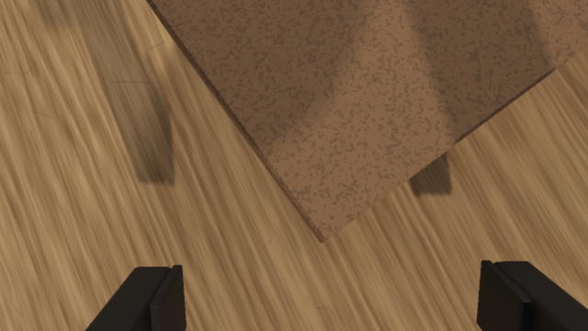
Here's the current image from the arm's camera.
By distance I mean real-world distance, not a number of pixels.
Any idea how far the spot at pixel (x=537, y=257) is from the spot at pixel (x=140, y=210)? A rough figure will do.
14 centimetres.

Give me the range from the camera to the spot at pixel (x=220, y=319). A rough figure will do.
15 centimetres.

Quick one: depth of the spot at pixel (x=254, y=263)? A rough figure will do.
15 centimetres.

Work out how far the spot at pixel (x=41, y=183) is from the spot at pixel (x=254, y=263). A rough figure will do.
8 centimetres.

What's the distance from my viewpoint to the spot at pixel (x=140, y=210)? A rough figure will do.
16 centimetres.

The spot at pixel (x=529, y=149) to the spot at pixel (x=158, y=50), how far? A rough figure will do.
14 centimetres.

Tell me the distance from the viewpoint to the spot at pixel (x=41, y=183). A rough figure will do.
16 centimetres.

